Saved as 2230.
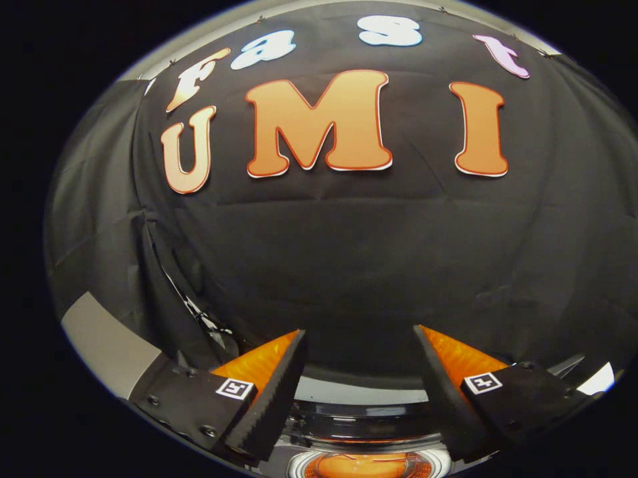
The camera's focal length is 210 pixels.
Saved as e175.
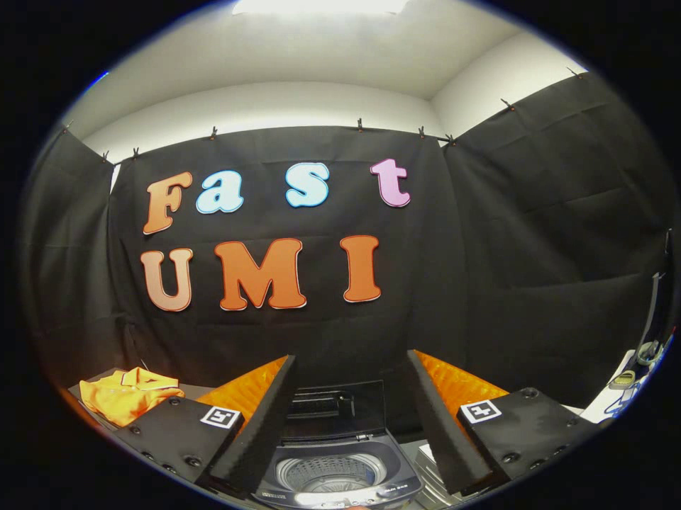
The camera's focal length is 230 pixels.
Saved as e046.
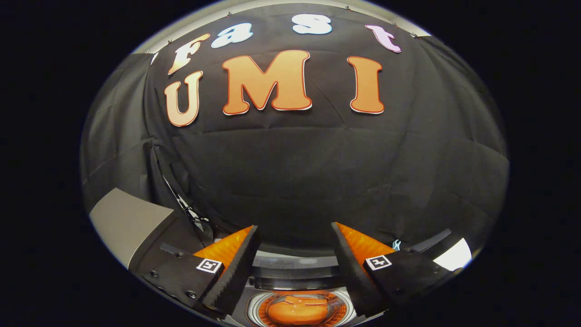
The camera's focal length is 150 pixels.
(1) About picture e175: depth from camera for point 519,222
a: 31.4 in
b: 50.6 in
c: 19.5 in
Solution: a
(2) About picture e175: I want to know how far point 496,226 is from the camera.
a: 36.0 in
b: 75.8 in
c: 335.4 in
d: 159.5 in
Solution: a
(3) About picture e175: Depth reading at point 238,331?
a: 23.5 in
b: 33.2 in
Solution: b
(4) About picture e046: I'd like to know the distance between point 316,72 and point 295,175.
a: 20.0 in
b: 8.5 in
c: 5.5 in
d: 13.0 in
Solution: a
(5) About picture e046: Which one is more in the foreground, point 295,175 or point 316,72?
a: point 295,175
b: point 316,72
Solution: b
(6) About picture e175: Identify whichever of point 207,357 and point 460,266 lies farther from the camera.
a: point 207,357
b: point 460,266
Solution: b
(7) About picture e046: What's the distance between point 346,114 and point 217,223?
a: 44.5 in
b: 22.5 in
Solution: a
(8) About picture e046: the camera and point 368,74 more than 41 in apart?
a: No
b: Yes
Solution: a
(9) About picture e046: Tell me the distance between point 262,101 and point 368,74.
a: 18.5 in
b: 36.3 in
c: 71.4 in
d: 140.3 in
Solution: a
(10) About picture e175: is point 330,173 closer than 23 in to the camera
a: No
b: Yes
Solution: a
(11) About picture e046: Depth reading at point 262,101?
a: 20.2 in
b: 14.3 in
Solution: a
